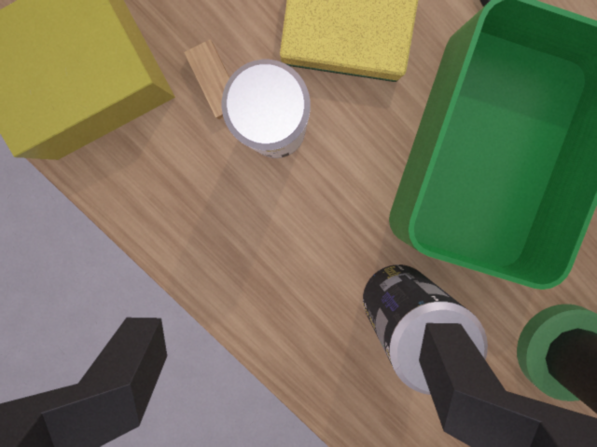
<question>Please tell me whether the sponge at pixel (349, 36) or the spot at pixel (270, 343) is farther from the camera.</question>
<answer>spot at pixel (270, 343)</answer>
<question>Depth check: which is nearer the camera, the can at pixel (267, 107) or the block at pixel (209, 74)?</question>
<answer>can</answer>
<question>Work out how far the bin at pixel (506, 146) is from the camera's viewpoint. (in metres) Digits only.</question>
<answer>0.375</answer>
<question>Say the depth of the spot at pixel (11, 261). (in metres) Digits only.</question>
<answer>1.046</answer>
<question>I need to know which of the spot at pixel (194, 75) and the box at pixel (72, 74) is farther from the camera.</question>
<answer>spot at pixel (194, 75)</answer>
